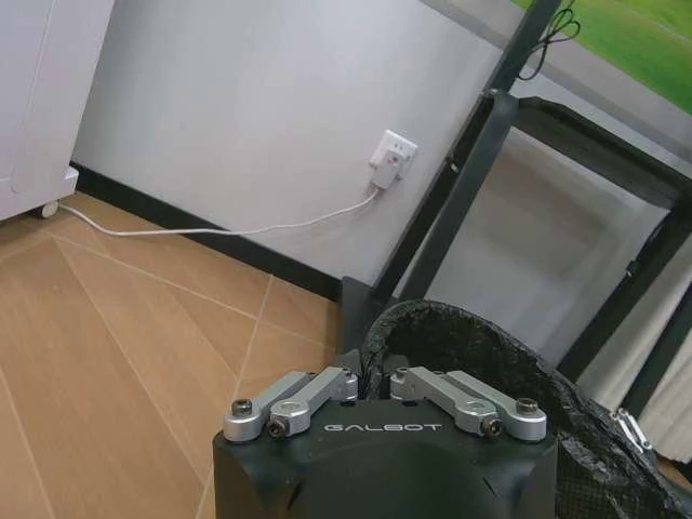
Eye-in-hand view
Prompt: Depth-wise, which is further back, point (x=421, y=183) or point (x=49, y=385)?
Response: Point (x=421, y=183)

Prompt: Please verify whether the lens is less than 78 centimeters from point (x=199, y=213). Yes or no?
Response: No

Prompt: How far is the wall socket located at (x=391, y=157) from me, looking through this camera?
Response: 95.1 centimeters

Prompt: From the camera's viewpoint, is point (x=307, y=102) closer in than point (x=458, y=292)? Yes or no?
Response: Yes

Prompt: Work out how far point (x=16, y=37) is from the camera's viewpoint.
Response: 51.2 centimeters

